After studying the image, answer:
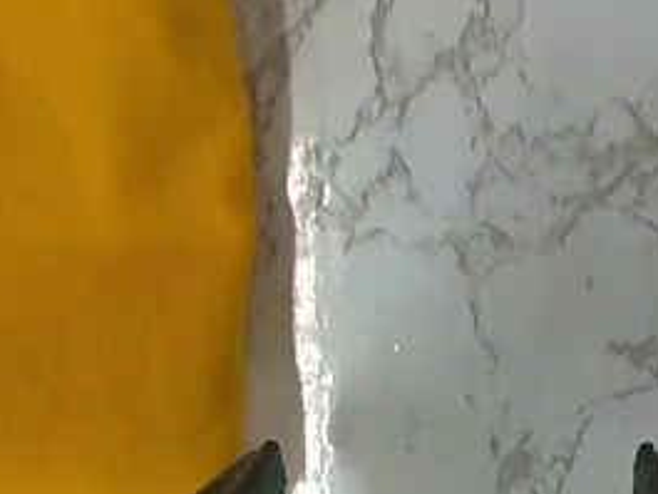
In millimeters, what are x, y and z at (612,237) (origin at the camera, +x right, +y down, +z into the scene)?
(45, -2, 152)

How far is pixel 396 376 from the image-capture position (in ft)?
0.54

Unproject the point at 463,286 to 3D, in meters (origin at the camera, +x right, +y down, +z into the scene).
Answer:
(0.022, 0.007, 0.160)

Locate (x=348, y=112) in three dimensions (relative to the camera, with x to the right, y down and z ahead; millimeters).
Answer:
(4, -22, 163)

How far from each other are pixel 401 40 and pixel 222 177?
36mm

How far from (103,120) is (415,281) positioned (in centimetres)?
5.5

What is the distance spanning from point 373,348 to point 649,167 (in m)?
0.05

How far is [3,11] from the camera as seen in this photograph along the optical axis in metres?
0.16

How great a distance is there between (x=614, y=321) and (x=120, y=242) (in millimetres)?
81

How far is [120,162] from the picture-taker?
161 mm

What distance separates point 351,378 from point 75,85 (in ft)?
0.21

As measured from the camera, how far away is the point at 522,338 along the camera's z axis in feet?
0.52

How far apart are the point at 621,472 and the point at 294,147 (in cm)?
7.7

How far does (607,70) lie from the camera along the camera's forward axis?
150 millimetres

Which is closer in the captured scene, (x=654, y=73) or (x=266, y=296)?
(x=654, y=73)

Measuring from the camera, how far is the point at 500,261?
15.7cm

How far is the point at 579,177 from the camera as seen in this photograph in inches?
6.01

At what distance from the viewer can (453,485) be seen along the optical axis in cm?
16.3

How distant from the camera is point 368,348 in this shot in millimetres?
165
